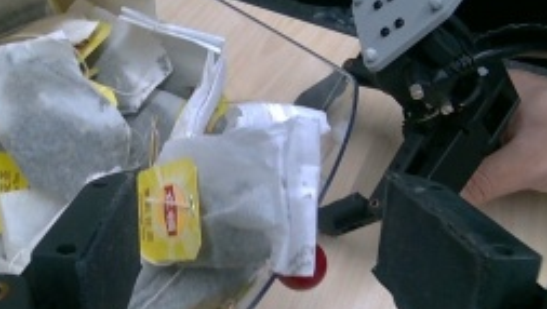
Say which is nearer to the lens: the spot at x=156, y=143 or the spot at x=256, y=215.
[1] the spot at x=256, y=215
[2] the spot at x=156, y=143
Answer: [1] the spot at x=256, y=215
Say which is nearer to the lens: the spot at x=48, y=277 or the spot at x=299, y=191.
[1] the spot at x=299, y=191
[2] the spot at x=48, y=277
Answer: [2] the spot at x=48, y=277
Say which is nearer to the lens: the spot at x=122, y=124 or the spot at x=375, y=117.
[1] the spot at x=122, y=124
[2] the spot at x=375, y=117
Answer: [1] the spot at x=122, y=124
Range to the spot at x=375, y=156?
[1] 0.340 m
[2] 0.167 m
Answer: [1] 0.340 m
